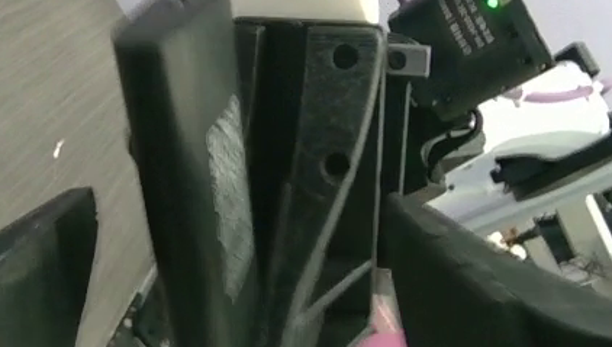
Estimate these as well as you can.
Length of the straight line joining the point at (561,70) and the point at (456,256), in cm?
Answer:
Just about 41.5 cm.
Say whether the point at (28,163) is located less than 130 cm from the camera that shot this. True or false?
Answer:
true
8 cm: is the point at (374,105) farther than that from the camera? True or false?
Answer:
true
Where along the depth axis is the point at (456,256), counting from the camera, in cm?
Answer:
Around 10.3 cm.
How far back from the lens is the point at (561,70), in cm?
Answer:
The point at (561,70) sits about 47.4 cm away.
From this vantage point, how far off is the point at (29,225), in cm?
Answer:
Close to 10.9 cm.
